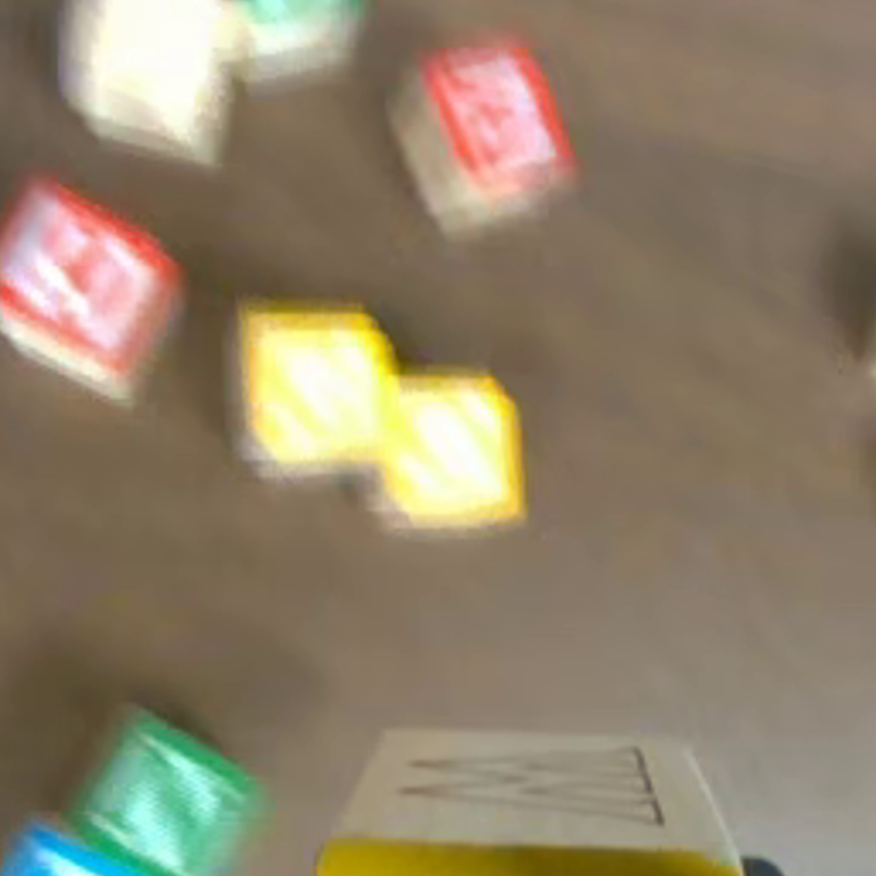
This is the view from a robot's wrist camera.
[request] Looking at the picture, what's the actual width of the green cube at pixel [165, 809]?
[1] 7 centimeters
[2] 3 centimeters
[3] 15 centimeters
[reply] [2] 3 centimeters
[request] Camera distance of the green cube at pixel [165, 809]?
[1] 15 centimeters
[2] 24 centimeters
[reply] [2] 24 centimeters
